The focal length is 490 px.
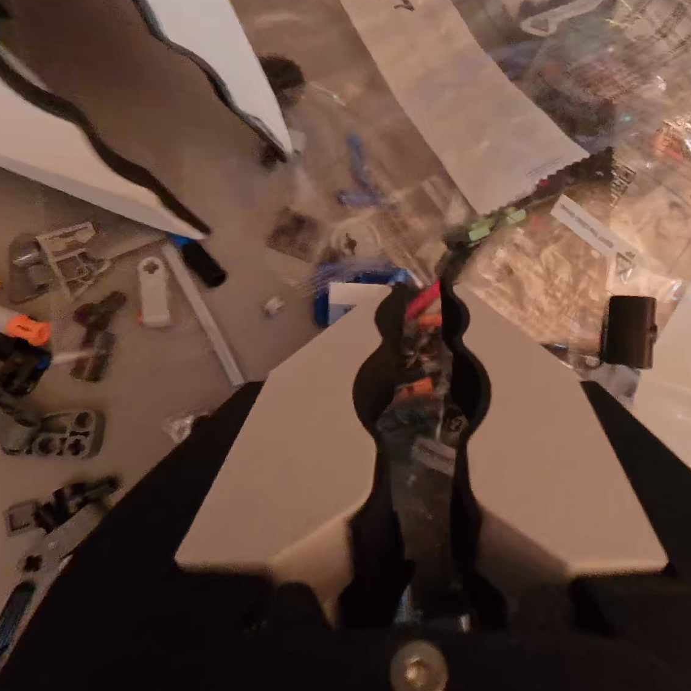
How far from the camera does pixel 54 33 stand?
0.654 feet

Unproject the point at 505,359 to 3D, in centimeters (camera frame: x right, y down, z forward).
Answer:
(3.4, 0.3, 9.6)

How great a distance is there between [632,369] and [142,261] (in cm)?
16.8

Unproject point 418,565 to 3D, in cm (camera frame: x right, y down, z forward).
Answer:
(2.5, 7.0, 15.5)

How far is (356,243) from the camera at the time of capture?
0.186 meters

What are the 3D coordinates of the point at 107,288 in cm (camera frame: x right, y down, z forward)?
(-7.7, -2.0, 18.2)

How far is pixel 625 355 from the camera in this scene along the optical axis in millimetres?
149

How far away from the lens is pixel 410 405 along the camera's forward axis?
16.1 centimetres

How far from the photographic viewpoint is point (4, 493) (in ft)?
0.548

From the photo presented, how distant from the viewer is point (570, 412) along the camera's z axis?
0.082 meters

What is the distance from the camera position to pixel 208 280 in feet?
0.598

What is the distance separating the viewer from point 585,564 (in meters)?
0.060

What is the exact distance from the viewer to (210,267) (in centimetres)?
18.2

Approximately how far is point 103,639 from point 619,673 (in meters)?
0.056
